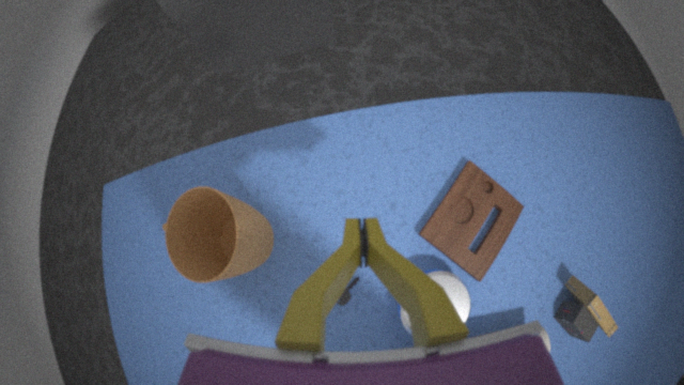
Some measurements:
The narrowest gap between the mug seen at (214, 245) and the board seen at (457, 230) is 7 inches.
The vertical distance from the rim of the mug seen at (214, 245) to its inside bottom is 4 inches.
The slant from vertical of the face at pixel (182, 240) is 1 degree.
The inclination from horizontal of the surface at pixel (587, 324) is 0 degrees.
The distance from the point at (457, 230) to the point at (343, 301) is 6 inches.
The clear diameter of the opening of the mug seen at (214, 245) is 4 inches.
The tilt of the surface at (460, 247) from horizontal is 0 degrees.
